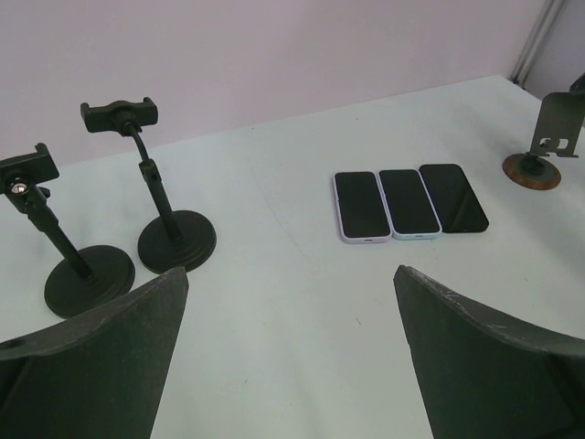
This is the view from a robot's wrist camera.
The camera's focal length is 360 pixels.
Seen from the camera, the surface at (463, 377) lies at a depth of 3.5 in.
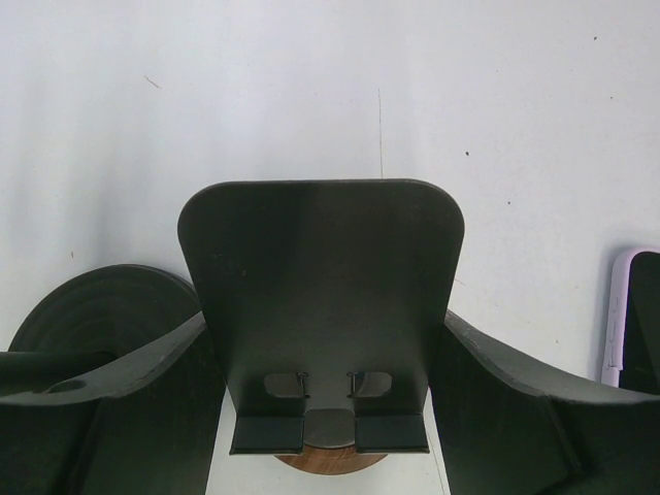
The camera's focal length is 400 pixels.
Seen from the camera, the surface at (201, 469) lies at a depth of 4.1 in.
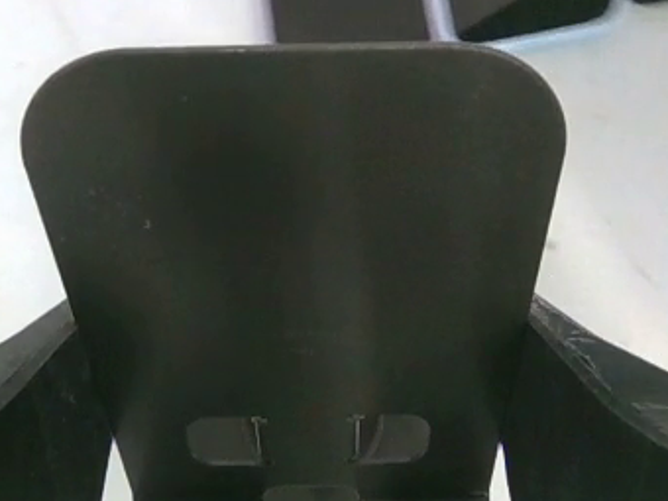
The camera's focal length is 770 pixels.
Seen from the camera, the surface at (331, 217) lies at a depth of 4.1 in.
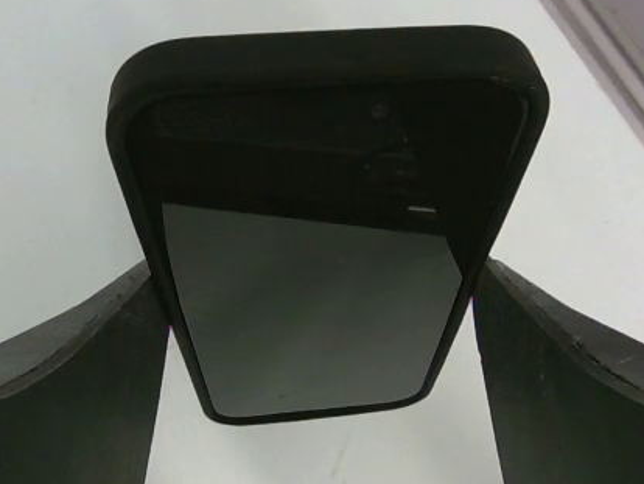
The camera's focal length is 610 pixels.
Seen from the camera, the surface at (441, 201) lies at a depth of 4.6 in.
